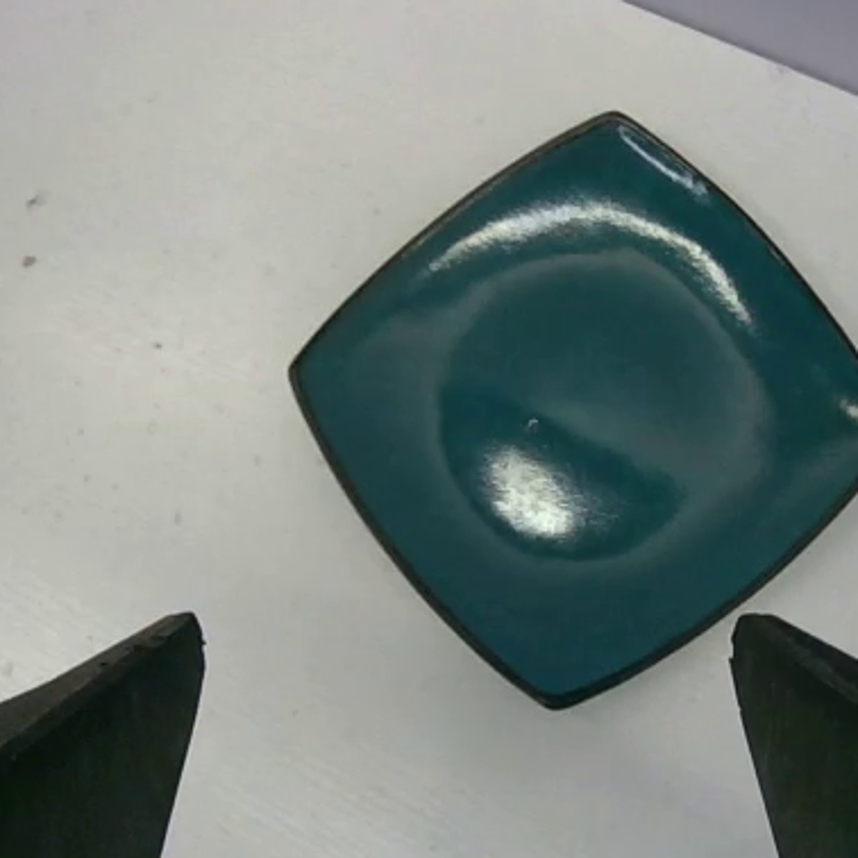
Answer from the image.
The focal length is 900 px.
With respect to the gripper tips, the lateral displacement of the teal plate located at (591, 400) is 4.7 cm right.
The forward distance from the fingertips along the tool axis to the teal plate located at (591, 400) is 17.0 cm.
